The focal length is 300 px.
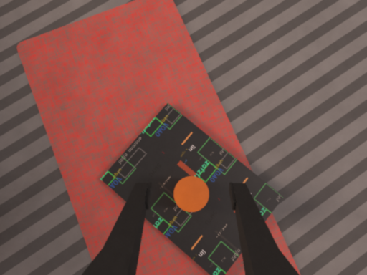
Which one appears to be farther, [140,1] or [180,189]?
[140,1]

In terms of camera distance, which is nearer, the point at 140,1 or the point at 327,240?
the point at 327,240

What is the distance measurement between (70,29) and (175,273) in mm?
410

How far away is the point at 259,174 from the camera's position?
0.451 metres

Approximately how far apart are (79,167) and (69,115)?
0.084 meters

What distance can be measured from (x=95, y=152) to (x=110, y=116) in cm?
6.0

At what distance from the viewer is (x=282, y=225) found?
43.8 cm

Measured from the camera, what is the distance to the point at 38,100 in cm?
46.3

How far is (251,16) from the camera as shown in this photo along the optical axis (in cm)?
49.9

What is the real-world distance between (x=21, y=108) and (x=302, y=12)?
0.482 meters

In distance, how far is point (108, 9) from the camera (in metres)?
0.495

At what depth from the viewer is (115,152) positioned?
0.451m

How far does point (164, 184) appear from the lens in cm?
43.1

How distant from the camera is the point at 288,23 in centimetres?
49.8

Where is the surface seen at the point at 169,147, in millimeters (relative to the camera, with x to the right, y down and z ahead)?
(-22, 15, 441)

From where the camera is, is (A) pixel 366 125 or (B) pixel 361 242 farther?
(A) pixel 366 125

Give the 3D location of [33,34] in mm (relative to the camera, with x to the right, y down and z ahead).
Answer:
(-243, -167, 484)
